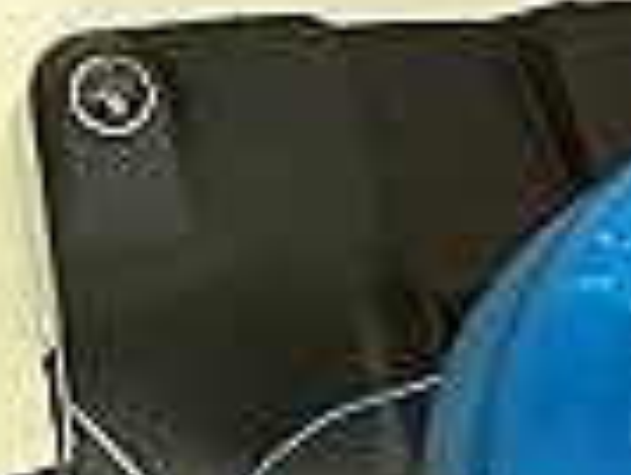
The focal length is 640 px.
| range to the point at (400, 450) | 411 mm |
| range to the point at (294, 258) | 436 mm |
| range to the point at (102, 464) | 385 mm |
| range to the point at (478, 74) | 567 mm |
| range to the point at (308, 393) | 413 mm |
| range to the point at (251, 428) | 402 mm |
